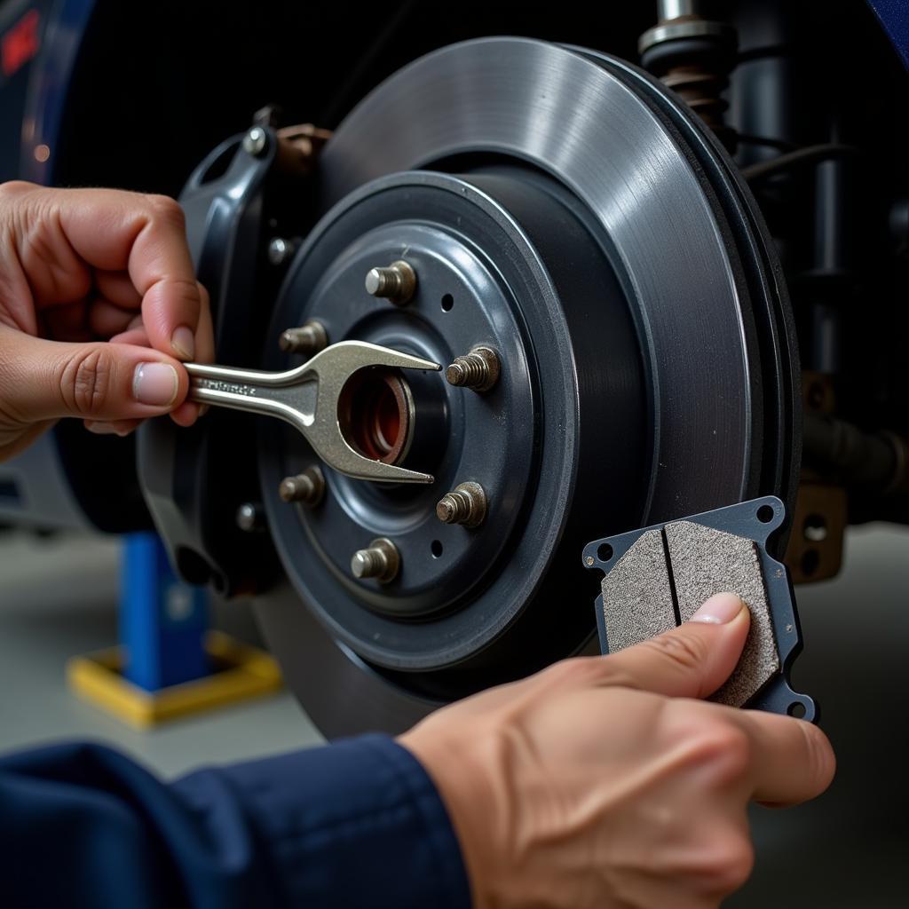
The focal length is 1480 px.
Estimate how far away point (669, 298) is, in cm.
62.2
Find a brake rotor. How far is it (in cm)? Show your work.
Location: (573, 338)
Endpoints: (393, 725), (628, 66)
Size in pixels = √((628 - 393)² + (725 - 66)²) = 700 px
Actual size ≈ 30.5 cm
Distance = focal length · actual size / size in pixels = 1480 · 30.5 / 700 = 64.5 cm
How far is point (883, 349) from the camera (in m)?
0.832
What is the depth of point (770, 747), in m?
0.519
